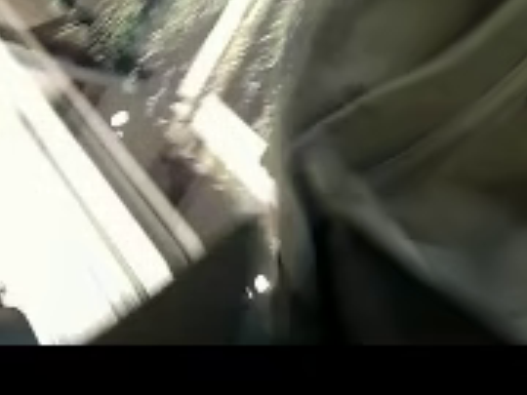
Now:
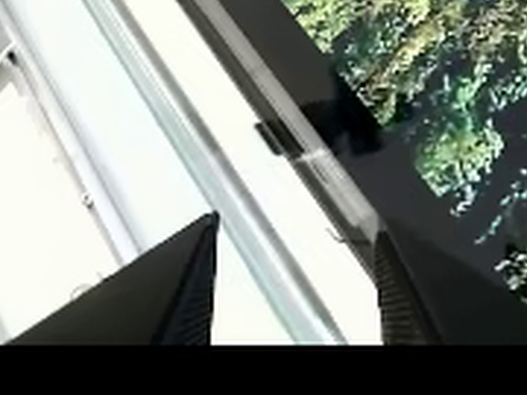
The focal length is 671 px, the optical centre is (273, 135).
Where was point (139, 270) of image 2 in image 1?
on the gripper
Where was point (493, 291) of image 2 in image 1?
on the gripper
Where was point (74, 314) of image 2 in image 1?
on the gripper
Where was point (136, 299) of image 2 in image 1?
on the gripper
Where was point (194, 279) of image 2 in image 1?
on the gripper
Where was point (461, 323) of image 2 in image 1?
on the gripper
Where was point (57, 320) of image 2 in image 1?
on the gripper
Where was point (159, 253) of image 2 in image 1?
on the gripper
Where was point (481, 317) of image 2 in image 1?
on the gripper
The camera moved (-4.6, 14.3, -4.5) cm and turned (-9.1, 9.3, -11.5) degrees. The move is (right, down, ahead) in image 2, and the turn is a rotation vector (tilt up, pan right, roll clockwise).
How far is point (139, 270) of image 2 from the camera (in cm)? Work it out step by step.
Match in image 1: it moves with the camera, so can't triangulate
Depth ~ 12.9 cm
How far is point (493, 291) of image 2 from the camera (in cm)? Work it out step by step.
Match in image 1: it moves with the camera, so can't triangulate
Depth ~ 12.1 cm
